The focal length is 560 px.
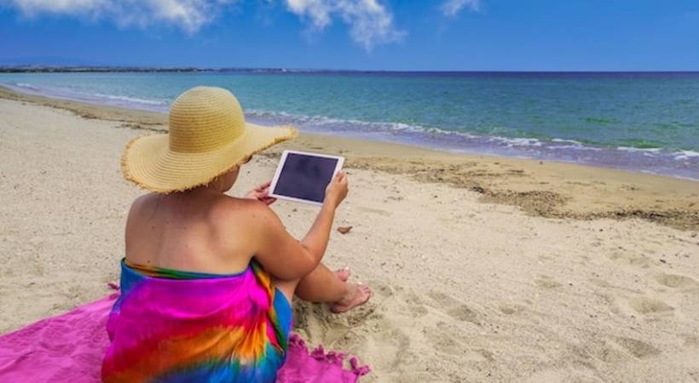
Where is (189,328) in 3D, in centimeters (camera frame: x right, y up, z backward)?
(-56, -48, -198)

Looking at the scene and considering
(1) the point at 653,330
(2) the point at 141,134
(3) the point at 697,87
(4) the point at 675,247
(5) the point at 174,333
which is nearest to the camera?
(5) the point at 174,333

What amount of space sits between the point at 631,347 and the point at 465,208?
114 inches

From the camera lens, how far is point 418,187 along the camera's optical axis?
21.9ft

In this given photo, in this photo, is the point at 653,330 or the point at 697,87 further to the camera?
the point at 697,87

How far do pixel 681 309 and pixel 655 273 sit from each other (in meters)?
0.60

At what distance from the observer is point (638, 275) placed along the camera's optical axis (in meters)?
3.85

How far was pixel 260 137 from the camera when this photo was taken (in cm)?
210

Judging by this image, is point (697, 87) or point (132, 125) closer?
point (132, 125)

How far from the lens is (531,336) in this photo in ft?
9.96

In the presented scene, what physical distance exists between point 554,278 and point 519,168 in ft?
16.1

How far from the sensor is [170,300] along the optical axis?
1944mm

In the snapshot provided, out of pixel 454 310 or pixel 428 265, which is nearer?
pixel 454 310

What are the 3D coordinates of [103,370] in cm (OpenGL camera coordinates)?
(-95, -69, -218)

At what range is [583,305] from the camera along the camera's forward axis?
3416 mm

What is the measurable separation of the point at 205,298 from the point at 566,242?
3.51 meters

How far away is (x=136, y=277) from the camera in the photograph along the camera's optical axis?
2.02m

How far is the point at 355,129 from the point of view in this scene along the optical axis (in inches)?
592

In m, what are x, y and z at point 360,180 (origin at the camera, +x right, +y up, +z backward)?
(0.13, 0.14, -7.00)

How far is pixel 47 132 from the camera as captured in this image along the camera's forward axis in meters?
10.1

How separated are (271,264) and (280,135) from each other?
50cm

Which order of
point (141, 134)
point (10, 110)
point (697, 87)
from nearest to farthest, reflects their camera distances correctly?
point (141, 134) < point (10, 110) < point (697, 87)

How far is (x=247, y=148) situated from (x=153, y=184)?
35 cm
